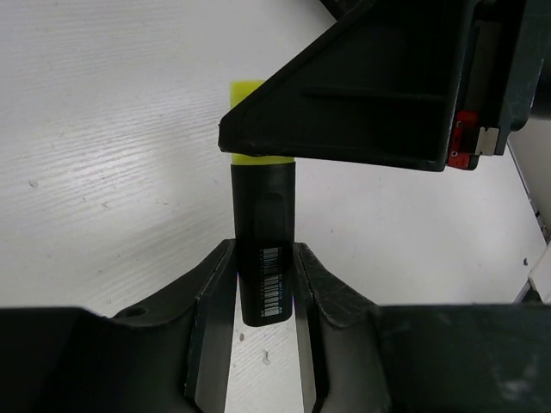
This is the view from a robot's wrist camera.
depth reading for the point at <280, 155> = 13.2 centimetres
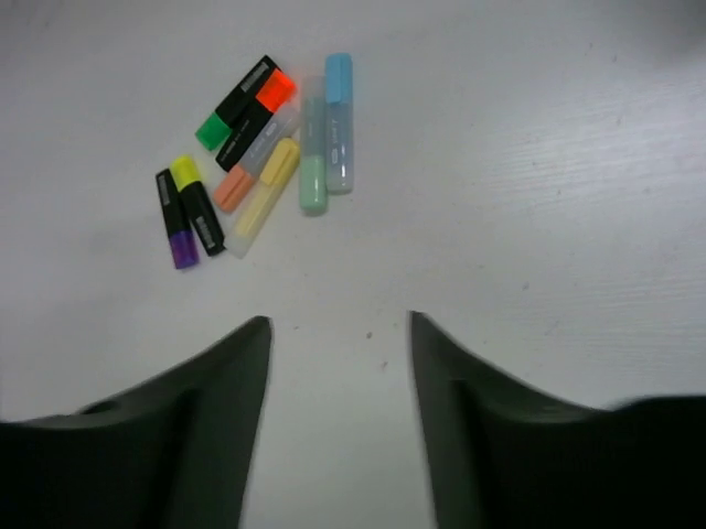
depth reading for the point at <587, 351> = 30.2 centimetres
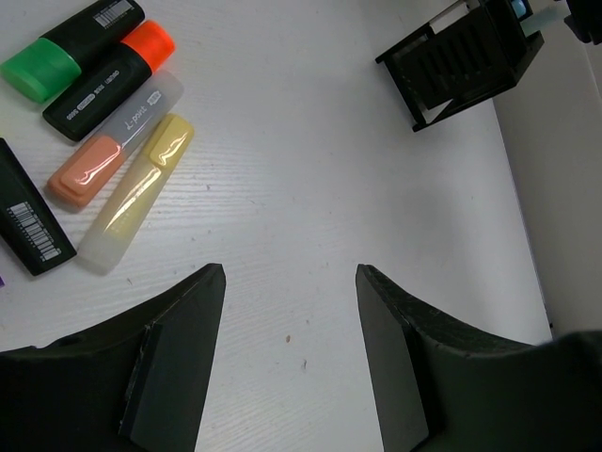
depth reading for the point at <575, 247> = 67.9 centimetres
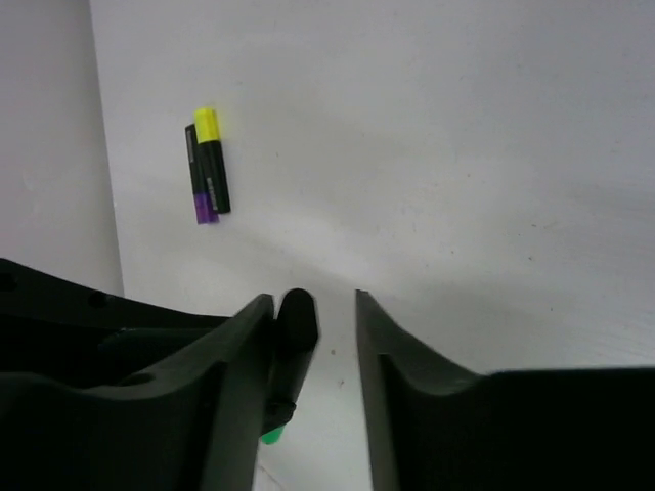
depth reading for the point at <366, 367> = 11.0 centimetres
